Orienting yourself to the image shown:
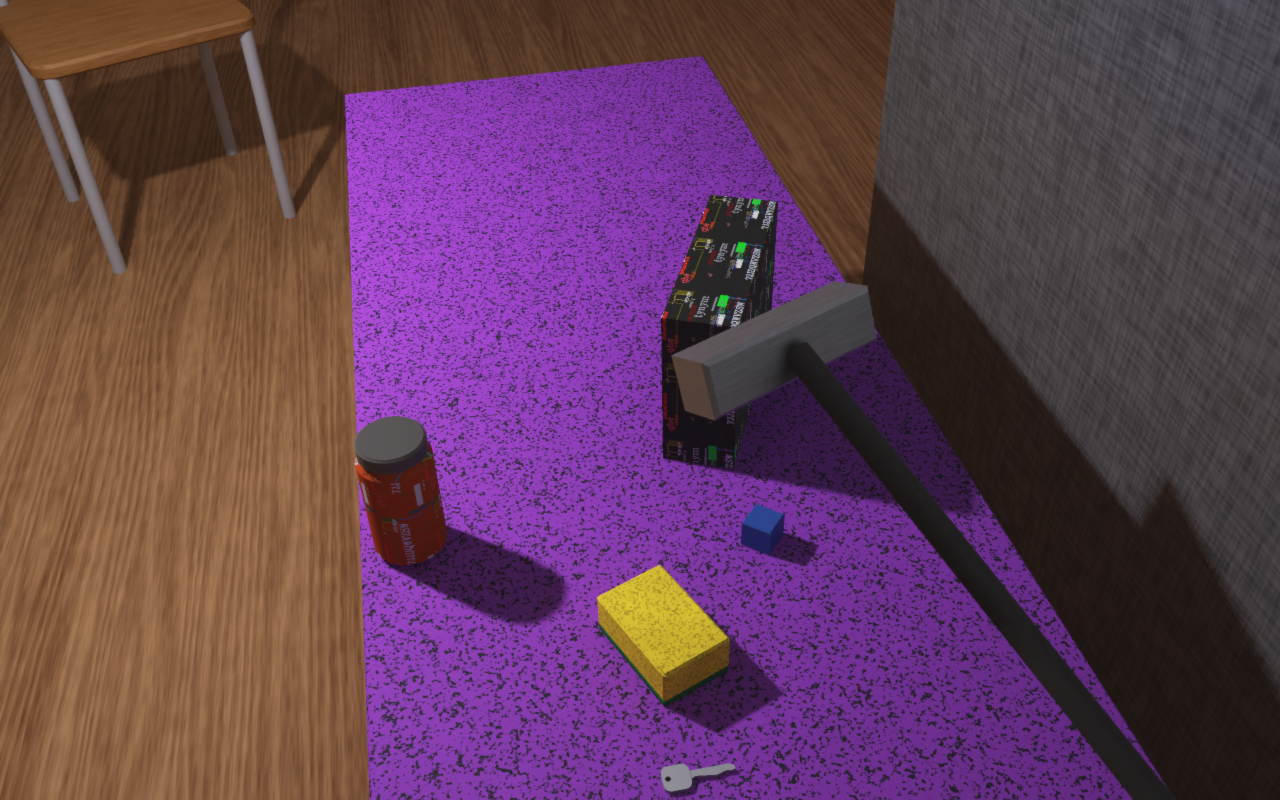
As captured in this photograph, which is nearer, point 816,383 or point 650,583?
point 816,383

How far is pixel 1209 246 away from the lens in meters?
1.131

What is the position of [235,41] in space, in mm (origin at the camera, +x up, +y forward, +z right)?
(1058, 3442, -1194)

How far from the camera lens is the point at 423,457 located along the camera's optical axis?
90.3cm

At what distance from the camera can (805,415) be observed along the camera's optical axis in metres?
1.095

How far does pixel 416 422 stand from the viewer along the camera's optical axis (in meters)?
0.917

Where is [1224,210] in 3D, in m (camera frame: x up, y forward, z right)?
(0.179, 1.102, 0.552)

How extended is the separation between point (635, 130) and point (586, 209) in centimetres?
21.5

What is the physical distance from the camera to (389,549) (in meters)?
0.941

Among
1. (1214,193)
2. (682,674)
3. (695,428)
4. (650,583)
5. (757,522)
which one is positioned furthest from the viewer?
(1214,193)

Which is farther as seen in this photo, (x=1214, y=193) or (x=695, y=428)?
(x=1214, y=193)

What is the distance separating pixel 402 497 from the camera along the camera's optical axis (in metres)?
0.904

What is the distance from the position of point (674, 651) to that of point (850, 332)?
0.406 meters

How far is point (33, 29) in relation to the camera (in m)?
2.320

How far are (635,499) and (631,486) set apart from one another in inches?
0.66

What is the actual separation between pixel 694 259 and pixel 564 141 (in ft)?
1.914

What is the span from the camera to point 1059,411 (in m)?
1.465
